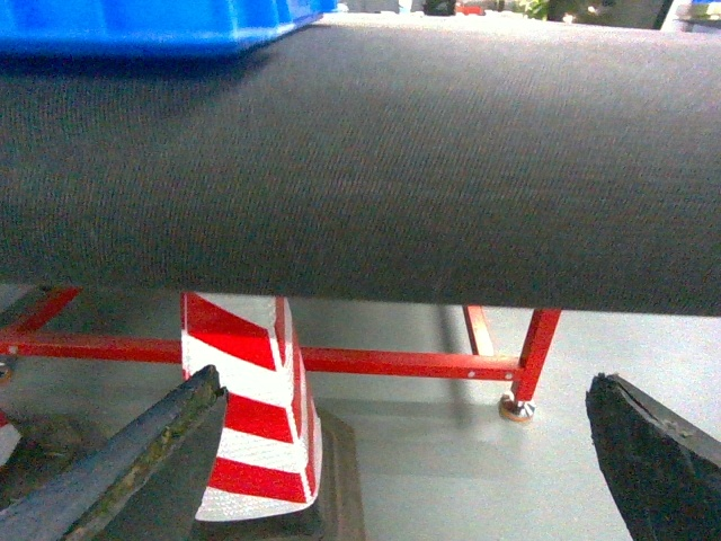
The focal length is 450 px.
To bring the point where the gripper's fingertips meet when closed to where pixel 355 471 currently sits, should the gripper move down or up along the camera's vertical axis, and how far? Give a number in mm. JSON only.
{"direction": "down", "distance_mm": 339}

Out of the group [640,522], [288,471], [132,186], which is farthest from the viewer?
[288,471]

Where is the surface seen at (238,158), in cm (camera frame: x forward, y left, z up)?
(14.6, 4.2, 3.9)

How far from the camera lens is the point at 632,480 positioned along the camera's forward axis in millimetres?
85

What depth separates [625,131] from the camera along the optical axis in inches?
6.41

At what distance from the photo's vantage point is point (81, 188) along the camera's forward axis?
14.3 centimetres

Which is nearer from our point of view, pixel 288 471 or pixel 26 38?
pixel 26 38

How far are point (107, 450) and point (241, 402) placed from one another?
56.2 cm

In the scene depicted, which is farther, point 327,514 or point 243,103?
point 327,514

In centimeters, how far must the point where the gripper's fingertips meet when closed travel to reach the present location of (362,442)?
91.2

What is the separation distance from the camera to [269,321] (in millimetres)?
569

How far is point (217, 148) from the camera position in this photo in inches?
5.80

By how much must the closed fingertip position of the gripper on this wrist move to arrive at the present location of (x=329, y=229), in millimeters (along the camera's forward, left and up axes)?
(44, 22, 39)

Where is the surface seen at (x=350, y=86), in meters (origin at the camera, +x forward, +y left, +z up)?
(0.174, 0.007, 0.075)

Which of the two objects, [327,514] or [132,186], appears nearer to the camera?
[132,186]

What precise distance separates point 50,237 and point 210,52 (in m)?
0.08

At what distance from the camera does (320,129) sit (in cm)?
15.5

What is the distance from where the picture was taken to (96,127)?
15.1 cm

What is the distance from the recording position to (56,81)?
0.16 m

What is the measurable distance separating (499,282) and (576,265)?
1.01 inches

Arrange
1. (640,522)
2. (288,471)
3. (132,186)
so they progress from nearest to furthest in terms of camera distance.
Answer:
(640,522) < (132,186) < (288,471)

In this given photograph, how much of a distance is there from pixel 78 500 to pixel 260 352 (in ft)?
1.75

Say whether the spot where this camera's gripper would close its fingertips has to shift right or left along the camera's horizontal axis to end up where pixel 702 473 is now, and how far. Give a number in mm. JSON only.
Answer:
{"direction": "right", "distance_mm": 44}

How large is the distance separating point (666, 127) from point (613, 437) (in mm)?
131

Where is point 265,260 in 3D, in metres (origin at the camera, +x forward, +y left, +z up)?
(0.147, 0.034, 0.006)

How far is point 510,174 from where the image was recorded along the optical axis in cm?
14.9

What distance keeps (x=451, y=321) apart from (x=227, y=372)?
2.972 feet
